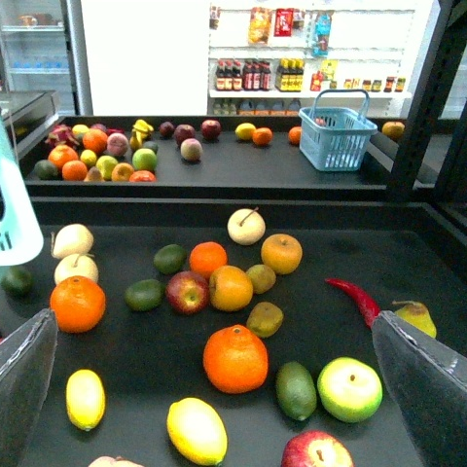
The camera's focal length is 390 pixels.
Question: Would the hand remain short of the lemon at x=198, y=430 following a 10 centimeters forward move along its axis? True or false?
Answer: true

